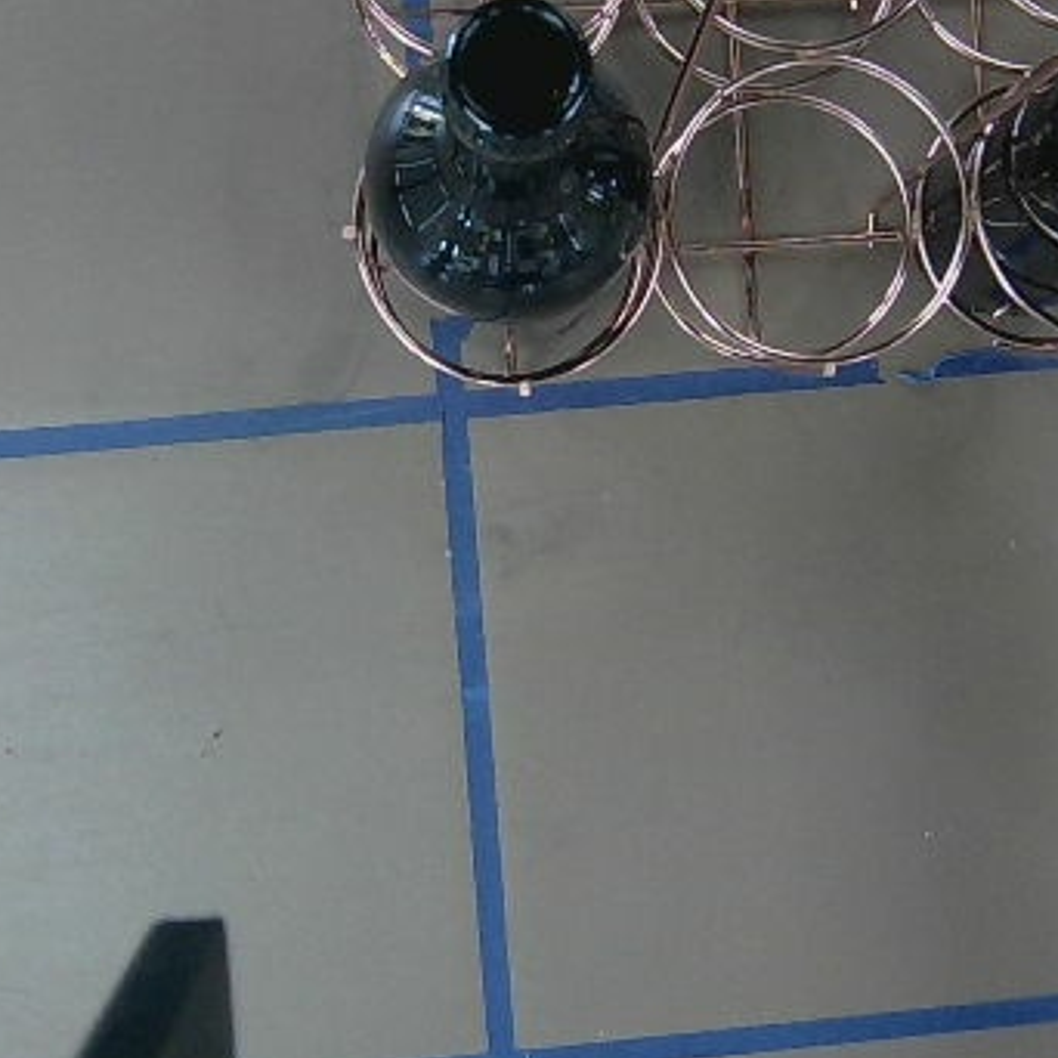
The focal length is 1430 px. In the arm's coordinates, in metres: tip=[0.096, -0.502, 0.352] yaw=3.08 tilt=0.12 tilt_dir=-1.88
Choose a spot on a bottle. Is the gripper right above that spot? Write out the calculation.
Bottle: pixel (505, 156)
Where the gripper would land: (560, 602)
Error right in the image ≈ -0.016 m
Error up in the image ≈ 0.108 m
Image right, in the arm's axes = (cos(yaw), sin(yaw)) = (cos(3.08), sin(3.08)) = (-0.998, 0.062)
Image up, in the arm's axes = (-sin(yaw), cos(yaw)) = (-0.062, -0.998)
Move = error right * image right + error up * image up = -0.016 * (-0.998, 0.062) + 0.108 * (-0.062, -0.998) = (0.009, -0.109) m
Target = tip + move = (0.096, -0.502) + (0.009, -0.109) = (0.105, -0.611) m
Distance to move = sqrt(0.009^2 + (-0.109)^2) = 0.109 m
Lined up (within 0.02 m)? 0.109 >= 0.02, so no
